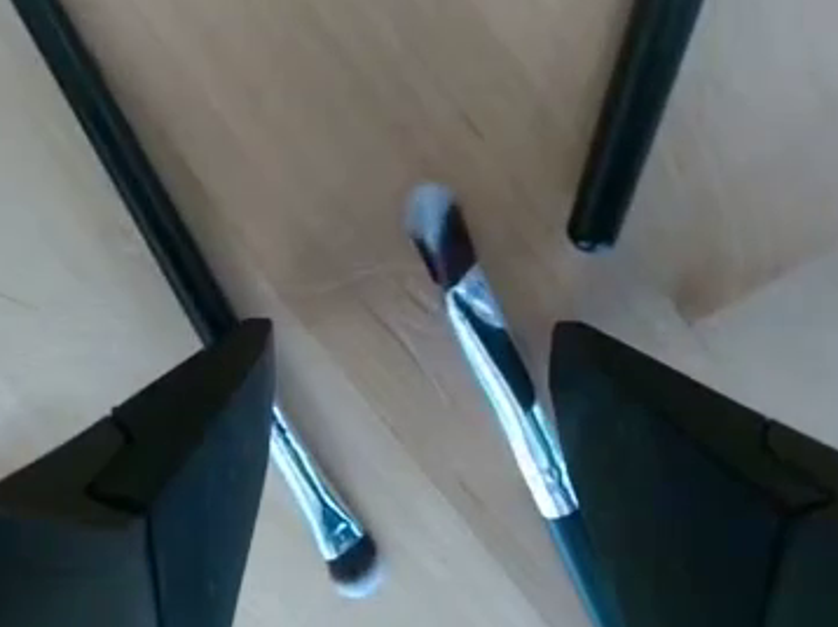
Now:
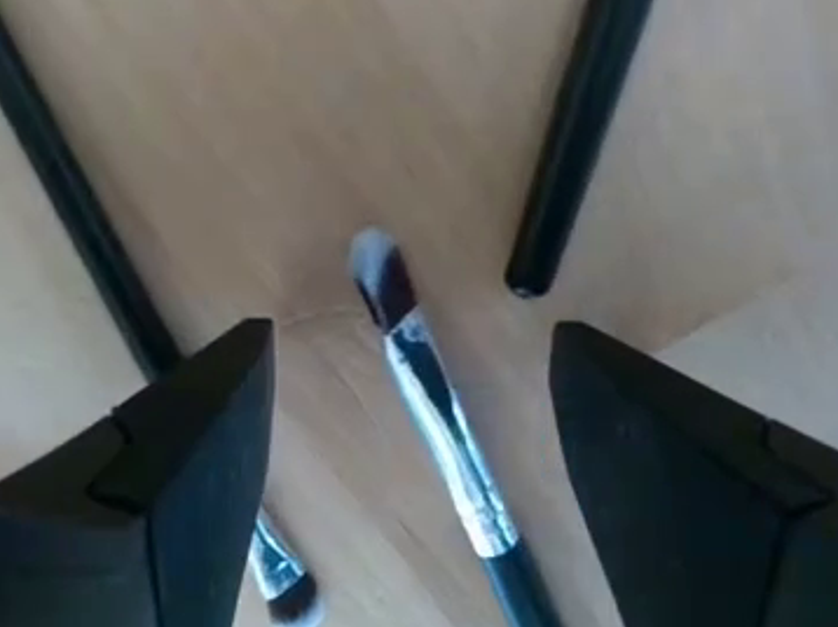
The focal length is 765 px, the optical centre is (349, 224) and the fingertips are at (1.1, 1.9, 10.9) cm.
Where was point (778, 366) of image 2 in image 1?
out of view
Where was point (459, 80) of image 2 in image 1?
[519, 24]
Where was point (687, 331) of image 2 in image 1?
[762, 282]
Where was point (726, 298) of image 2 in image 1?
[802, 249]
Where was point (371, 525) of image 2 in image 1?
[430, 486]
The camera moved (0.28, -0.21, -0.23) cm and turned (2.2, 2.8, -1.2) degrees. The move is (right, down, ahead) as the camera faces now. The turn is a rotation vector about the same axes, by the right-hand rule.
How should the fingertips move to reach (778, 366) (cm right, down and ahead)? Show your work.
Match in image 1: out of view, so can't triangulate
Estimated depth ≈ 11.1 cm
Right of the camera = (x - centre x) · depth / focal length = (778 - 349) · 11.1 / 765 = 6.2 cm
Down from the camera = (y - centre y) · depth / focal length = (366 - 224) · 11.1 / 765 = 2.1 cm
Offset = (right, down, depth) - fingertips = (6.2, 2.1, 11.1) - (1.1, 1.9, 10.9) = (5.1, 0.2, 0.2) cm
Would the fingertips close on that exact spot? no
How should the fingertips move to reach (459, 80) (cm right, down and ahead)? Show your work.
Match in image 1: (519, 24)
Lens distortion: small
With the camera's turn undone = (519, 24) rotated by (-2.2, -2.8, 1.2) degrees = (483, 60)
Parallax in x = 483 - 459 = 24 px
Pixels from centre = 483 - 349 = 134 px
Depth = (focal length · move right - pixels from centre · move ahead) / parallax = (765 · 0.28 - 134 · (-0.23)) / 24 = (214.2 - (-30.82)) / 24 = 245.02 / 24 = 10.2 cm
Right of the camera = (x - centre x) · depth / focal length = (459 - 349) · 10.2 / 765 = 1.5 cm
Down from the camera = (y - centre y) · depth / focal length = (80 - 224) · 10.2 / 765 = -1.9 cm
Offset = (right, down, depth) - fingertips = (1.5, -1.9, 10.2) - (1.1, 1.9, 10.9) = (0.4, -3.8, -0.7) cm
Would the fingertips close on that exact spot? no
